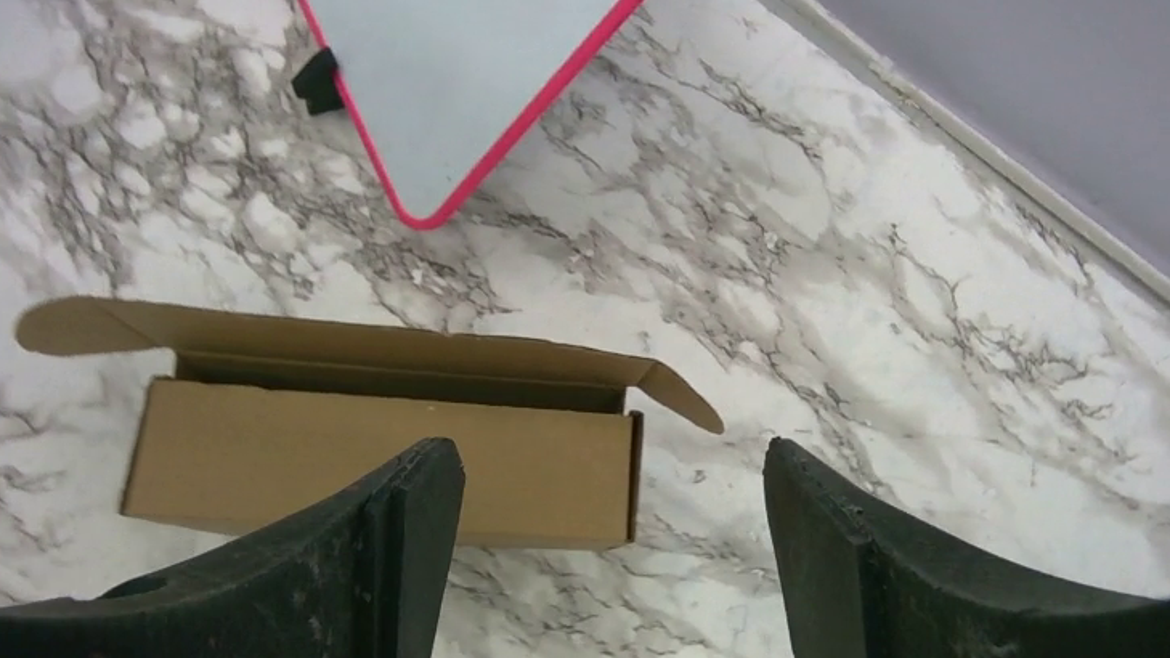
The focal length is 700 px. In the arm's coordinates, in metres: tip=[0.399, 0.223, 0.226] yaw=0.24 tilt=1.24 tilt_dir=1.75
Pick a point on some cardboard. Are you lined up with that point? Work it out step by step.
Cardboard: pixel (297, 398)
Going straight down, the gripper lands at: (570, 523)
Error right in the image ~ -0.101 m
Error up in the image ~ 0.043 m
Image right, in the arm's axes = (cos(yaw), sin(yaw)) = (cos(0.24), sin(0.24)) = (0.971, 0.238)
Image up, in the arm's axes = (-sin(yaw), cos(yaw)) = (-0.238, 0.971)
Move = error right * image right + error up * image up = -0.101 * (0.971, 0.238) + 0.043 * (-0.238, 0.971) = (-0.108, 0.018) m
New position = tip + move = (0.399, 0.223) + (-0.108, 0.018) = (0.291, 0.241) m
Distance to move = sqrt((-0.108)**2 + 0.018**2) = 0.109 m
Lined up (within 0.02 m)? 0.109 >= 0.02, so no
